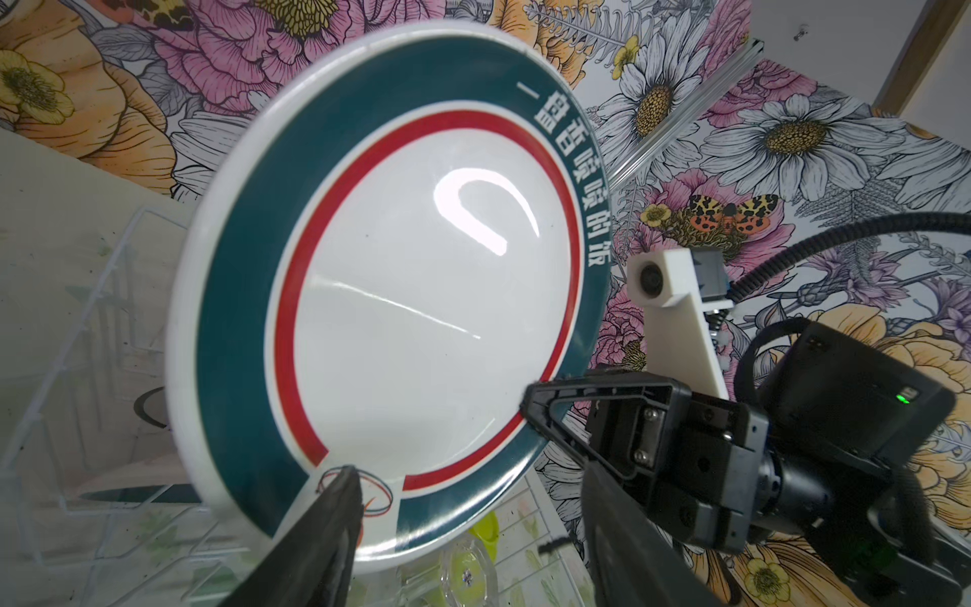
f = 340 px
- What move in the plane normal to the approach direction makes the tool tip face the dish rack at 86,553 head-on? Round it.
- 0.24 m to the left and 0.15 m down
- Please tell me if, in the camera image, the end effector must shift up or down to be aimed at the plate at 392,279.
- Up
- gripper has to go right for the plate at 392,279? (Y/N)
- N
